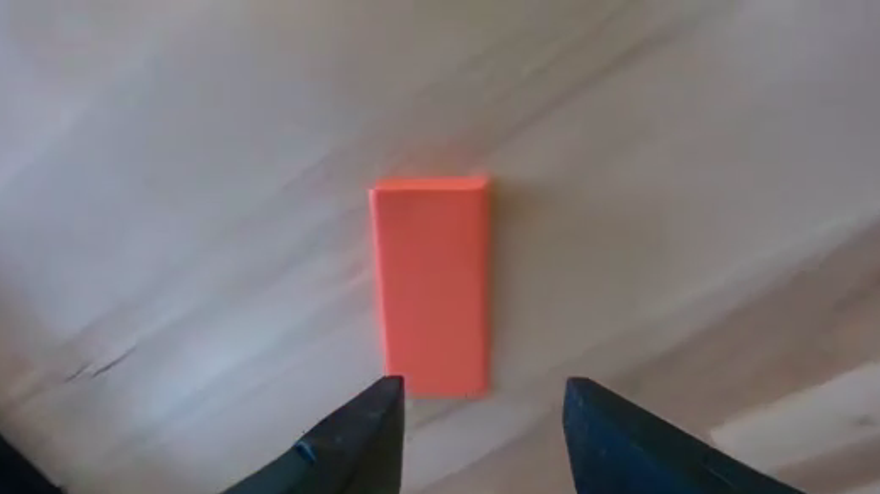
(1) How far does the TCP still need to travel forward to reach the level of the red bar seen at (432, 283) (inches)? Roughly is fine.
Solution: approx. 2 in
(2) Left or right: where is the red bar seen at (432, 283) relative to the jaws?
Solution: left
